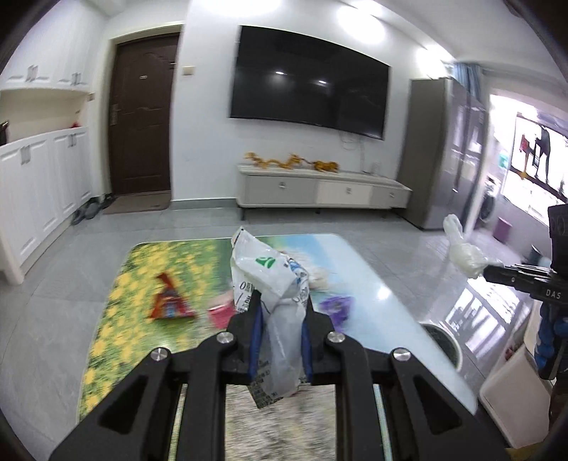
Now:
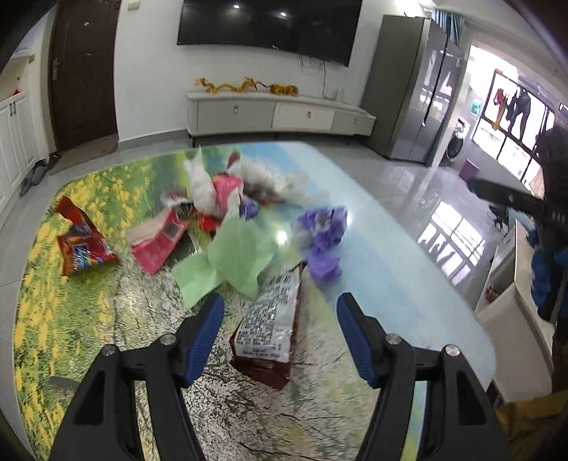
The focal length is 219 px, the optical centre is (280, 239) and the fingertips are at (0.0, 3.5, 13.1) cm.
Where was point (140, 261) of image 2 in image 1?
[213, 319]
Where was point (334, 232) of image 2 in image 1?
[345, 313]
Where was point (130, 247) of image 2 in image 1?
[206, 310]
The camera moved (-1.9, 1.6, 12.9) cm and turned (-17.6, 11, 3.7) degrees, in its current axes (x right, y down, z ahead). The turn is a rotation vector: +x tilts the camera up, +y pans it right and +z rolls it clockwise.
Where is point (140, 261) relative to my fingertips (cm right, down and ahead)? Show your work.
Match in image 1: (213, 319)
Lens distortion: too large to triangulate
Estimated depth ≈ 17.8 cm
Right of the camera ≈ -13.5 cm
Down from the camera ≈ 2.1 cm
From the fingertips = (right, down, depth) − fingertips = (-13.5, 2.1, 17.8) − (0.0, 3.5, 13.1) = (-13.5, -1.4, 4.7) cm
Would the fingertips close on that exact spot? no
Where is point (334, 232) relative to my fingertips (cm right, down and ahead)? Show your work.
Match in image 1: (345, 313)
Lens distortion: too large to triangulate
Estimated depth ≈ 22.5 cm
Right of the camera ≈ 5.7 cm
Down from the camera ≈ -0.7 cm
From the fingertips = (right, down, depth) − fingertips = (5.7, -0.7, 22.5) − (0.0, 3.5, 13.1) = (5.7, -4.2, 9.4) cm
Would the fingertips close on that exact spot? no
